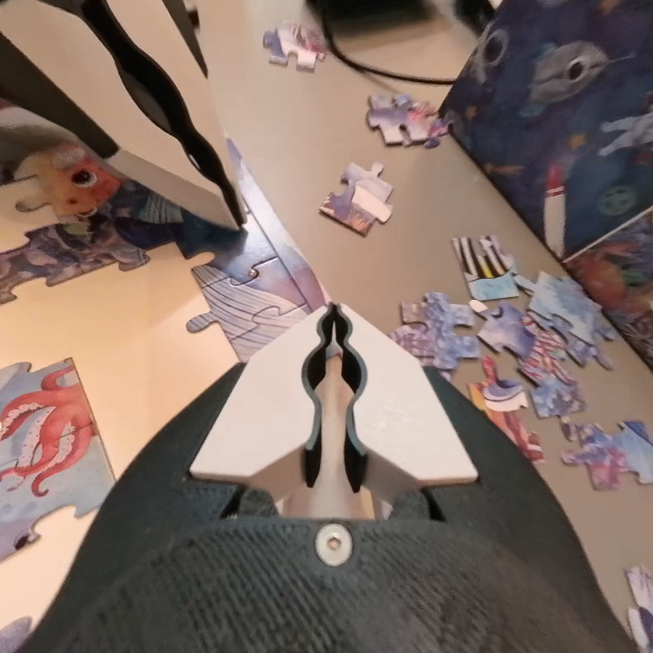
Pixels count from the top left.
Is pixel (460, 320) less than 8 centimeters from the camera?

No.

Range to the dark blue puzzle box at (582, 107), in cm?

17.4 centimeters.

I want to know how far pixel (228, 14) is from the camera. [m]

0.247 meters.

